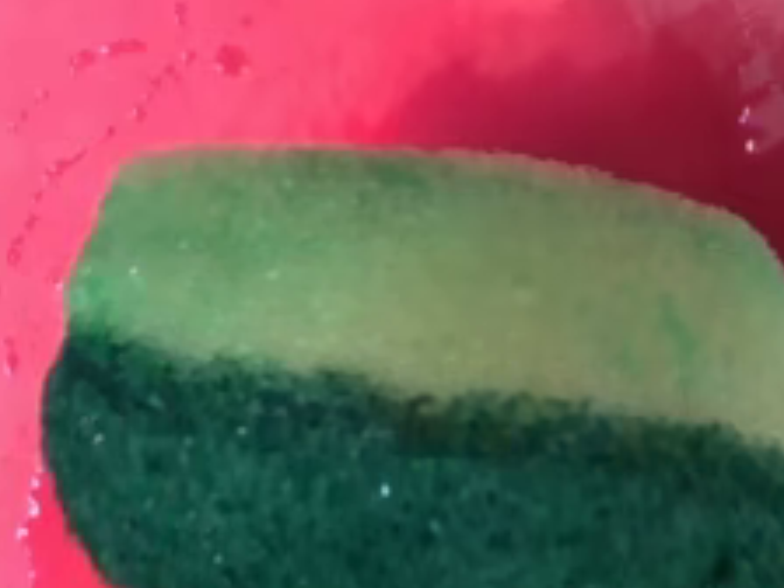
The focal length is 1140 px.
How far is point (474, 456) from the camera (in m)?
0.07
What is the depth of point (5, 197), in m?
0.15
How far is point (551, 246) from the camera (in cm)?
8.2
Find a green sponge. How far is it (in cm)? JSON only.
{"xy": [449, 428], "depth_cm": 7.3}
